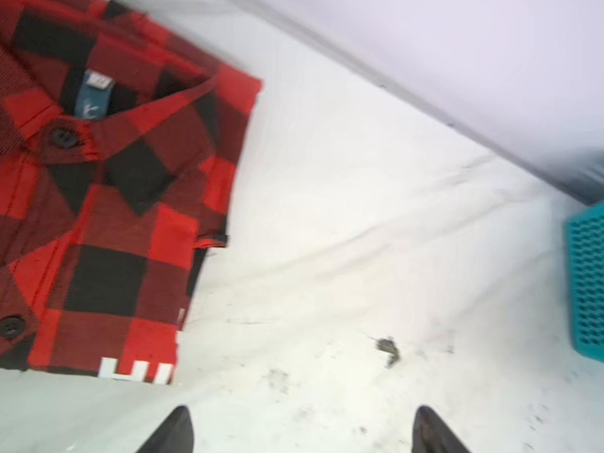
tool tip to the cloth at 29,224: 185 millimeters.
